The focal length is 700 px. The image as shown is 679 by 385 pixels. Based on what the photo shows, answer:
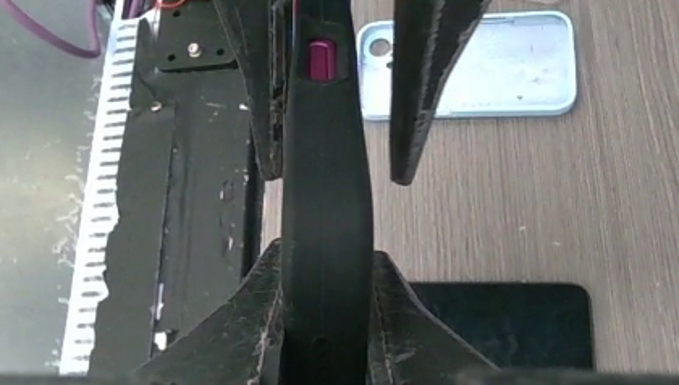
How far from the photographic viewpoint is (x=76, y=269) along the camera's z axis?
50.2cm

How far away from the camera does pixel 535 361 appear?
41.2 cm

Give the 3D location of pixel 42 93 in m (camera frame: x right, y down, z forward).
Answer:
(-0.240, -0.081, 0.565)

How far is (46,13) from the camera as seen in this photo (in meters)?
0.595

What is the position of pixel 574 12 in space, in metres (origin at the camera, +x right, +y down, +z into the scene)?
(0.167, -0.128, 0.492)

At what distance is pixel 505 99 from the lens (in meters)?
0.476

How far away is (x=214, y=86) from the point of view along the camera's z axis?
1.745ft

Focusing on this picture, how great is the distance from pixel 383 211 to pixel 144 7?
10.71 inches

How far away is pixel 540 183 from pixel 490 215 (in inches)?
1.54

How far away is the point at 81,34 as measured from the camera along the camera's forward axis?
57.8 centimetres

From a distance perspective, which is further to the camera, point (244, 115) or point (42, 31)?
point (42, 31)

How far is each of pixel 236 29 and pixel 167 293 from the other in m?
0.354

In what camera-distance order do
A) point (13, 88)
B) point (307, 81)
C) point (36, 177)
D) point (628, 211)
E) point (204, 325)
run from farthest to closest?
point (13, 88)
point (36, 177)
point (628, 211)
point (307, 81)
point (204, 325)

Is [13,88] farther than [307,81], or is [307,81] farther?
[13,88]

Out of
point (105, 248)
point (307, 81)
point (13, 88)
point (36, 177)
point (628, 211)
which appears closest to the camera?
point (307, 81)

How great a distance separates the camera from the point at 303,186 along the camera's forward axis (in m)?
0.103

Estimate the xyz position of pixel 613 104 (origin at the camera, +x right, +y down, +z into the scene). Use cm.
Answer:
(18.2, -5.9, 46.2)

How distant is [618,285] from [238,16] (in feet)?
1.122

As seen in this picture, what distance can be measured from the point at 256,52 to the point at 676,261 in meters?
0.347

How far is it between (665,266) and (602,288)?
0.131 ft

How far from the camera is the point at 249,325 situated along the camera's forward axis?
9.8cm

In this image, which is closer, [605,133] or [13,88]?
[605,133]

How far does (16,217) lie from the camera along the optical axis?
52.8cm
